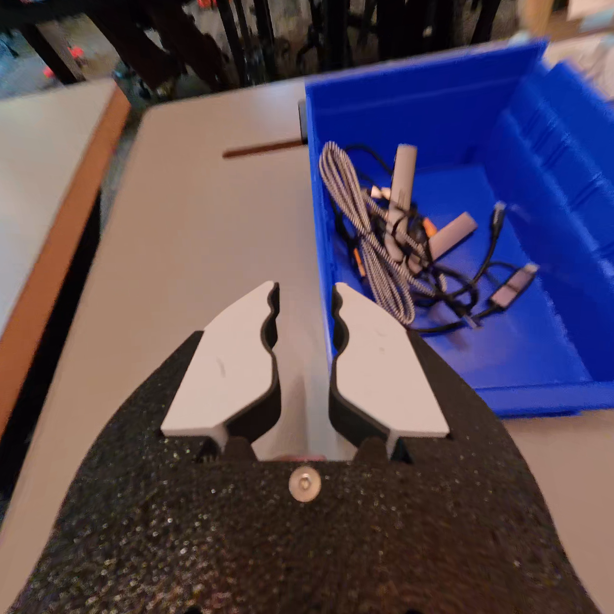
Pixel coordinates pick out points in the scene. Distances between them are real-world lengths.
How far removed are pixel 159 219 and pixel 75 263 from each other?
11.4 centimetres

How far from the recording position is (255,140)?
0.38 meters

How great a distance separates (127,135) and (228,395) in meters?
2.37

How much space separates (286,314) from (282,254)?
7.4cm

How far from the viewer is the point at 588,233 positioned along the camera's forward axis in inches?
7.65

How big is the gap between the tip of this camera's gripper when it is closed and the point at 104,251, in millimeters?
317

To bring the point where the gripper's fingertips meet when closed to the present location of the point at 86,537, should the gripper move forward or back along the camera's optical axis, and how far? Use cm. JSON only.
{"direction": "back", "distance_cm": 9.8}

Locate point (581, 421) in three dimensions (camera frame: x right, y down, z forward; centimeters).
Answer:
(20.4, 8.5, 19.1)

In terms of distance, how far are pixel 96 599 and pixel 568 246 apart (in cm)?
30.9

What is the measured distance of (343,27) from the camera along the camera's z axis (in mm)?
547

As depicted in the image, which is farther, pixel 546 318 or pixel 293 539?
pixel 546 318

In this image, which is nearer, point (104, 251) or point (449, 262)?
point (449, 262)

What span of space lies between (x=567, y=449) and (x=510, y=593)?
0.737ft

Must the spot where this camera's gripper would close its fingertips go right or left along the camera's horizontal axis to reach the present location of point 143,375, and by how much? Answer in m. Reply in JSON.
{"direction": "left", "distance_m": 0.158}

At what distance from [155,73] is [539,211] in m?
2.20

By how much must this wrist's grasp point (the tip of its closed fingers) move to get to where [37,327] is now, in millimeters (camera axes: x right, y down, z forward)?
(-272, 31, 118)

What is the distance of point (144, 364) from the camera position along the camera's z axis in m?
0.25

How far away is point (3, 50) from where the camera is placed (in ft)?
8.70

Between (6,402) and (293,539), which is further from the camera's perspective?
(6,402)

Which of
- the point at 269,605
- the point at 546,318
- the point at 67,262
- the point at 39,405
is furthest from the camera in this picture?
the point at 67,262

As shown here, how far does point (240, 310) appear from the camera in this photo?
10.4 centimetres

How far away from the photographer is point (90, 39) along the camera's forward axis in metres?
2.50

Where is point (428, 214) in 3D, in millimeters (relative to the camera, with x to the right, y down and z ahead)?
(135, -103, 286)

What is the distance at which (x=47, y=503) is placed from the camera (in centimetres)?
21.1

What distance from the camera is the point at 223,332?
9.2cm

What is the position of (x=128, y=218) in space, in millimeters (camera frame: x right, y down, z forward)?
(-239, -119, 344)

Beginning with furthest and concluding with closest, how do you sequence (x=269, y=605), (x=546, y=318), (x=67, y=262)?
(x=67, y=262) > (x=546, y=318) > (x=269, y=605)
